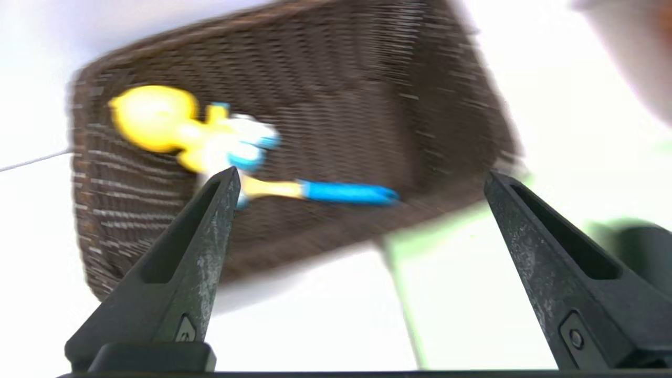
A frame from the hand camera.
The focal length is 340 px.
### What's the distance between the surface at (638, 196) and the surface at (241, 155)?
35.0 centimeters

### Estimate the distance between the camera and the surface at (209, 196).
10.4 centimeters

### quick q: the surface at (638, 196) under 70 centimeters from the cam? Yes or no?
Yes

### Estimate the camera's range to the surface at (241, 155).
30.0 centimeters

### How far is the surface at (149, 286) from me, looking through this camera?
7.2 centimeters

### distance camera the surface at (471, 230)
29.7 centimeters

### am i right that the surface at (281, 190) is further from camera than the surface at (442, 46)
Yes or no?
Yes

